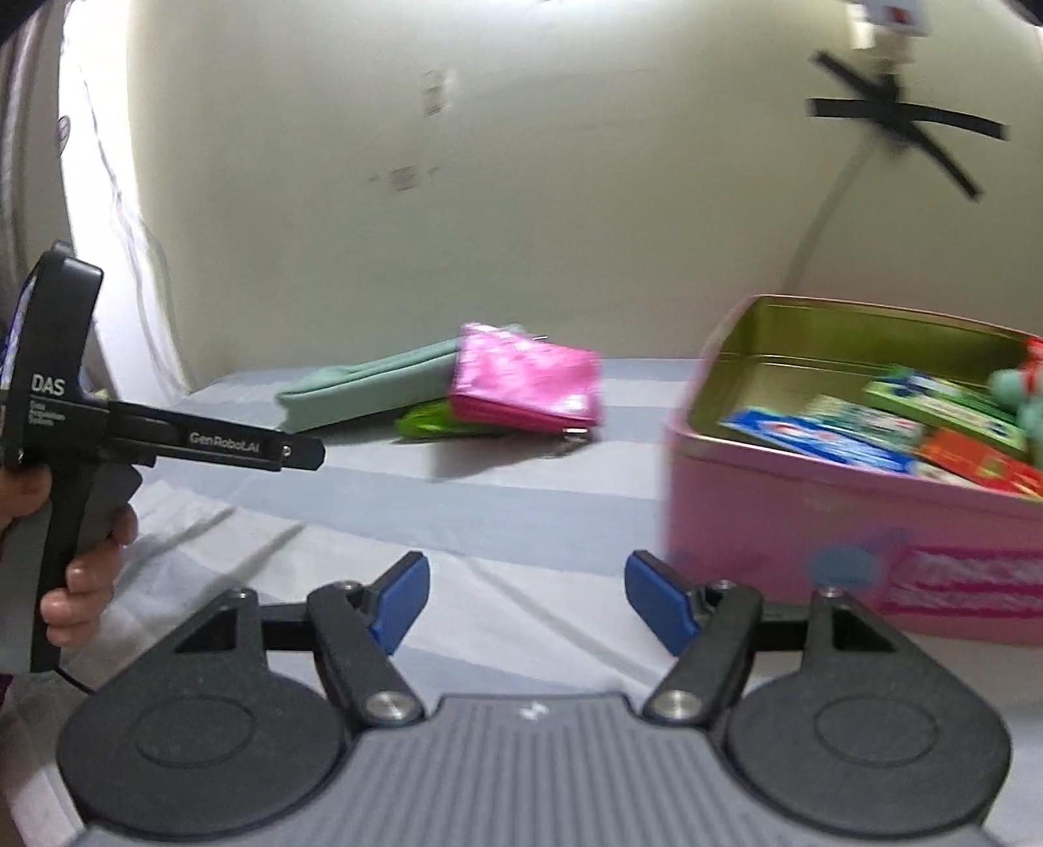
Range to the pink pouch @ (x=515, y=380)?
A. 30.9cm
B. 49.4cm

A. 30.9cm

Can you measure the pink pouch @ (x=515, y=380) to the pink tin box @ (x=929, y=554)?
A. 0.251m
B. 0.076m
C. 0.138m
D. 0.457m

A. 0.251m

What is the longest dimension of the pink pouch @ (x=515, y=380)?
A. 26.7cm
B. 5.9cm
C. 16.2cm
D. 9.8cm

D. 9.8cm

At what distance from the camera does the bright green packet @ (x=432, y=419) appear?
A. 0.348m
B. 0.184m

A. 0.348m

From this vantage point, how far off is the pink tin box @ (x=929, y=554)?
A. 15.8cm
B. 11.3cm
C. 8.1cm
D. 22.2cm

B. 11.3cm

